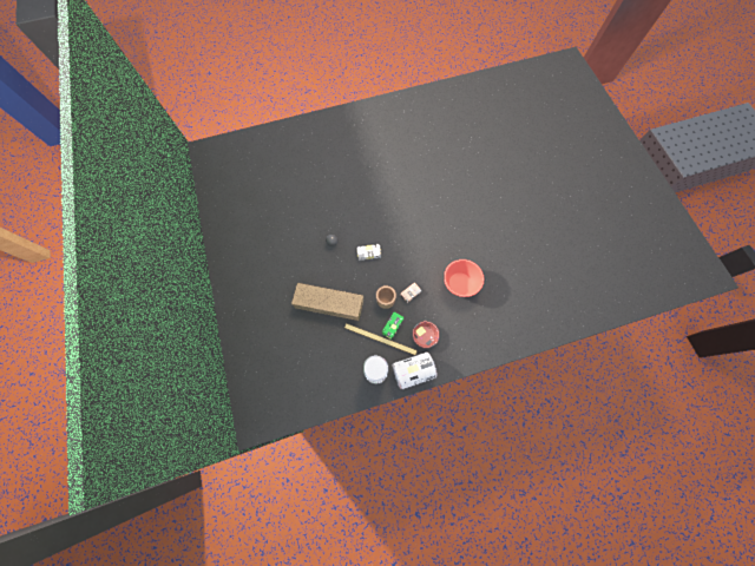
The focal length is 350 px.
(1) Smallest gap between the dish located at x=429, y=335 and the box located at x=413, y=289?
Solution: Approx. 0.077m
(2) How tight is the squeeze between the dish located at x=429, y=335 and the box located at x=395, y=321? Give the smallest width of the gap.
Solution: Approx. 0.042m
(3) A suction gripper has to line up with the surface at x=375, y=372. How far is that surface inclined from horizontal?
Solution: Approx. 1°
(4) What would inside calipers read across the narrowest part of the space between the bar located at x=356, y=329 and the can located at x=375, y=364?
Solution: Approx. 0.055m
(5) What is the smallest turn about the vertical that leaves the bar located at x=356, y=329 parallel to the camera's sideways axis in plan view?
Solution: Approx. 21°
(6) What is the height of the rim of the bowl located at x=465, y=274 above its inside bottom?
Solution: Approx. 0.052m
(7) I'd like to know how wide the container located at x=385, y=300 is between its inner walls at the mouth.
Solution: Approx. 0.049m
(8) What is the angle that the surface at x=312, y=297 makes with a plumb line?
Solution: Approx. 90°
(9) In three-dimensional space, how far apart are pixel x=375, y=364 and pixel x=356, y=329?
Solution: Approx. 0.174m
